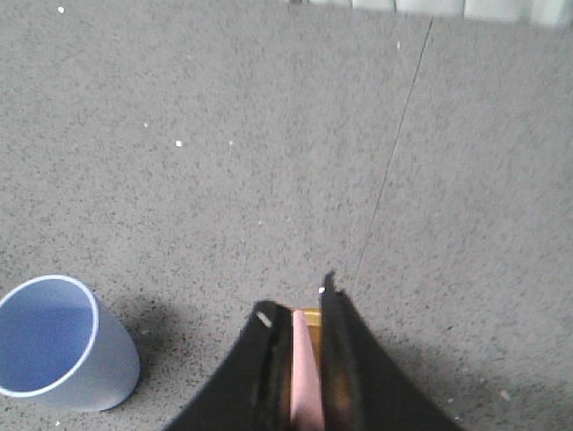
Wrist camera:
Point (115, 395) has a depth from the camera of 0.419 meters.
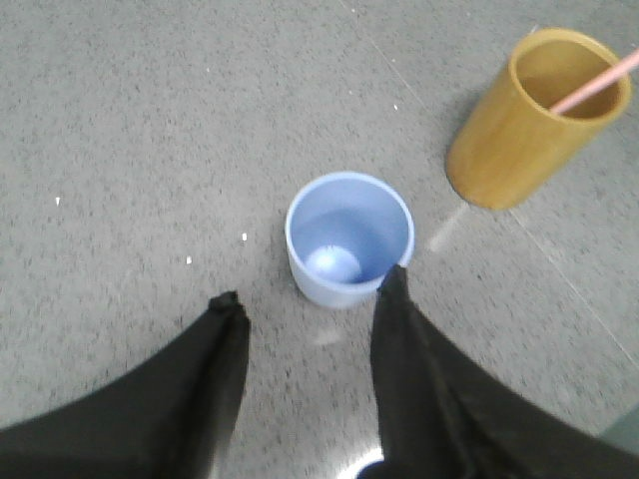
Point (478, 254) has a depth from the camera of 0.408 meters.
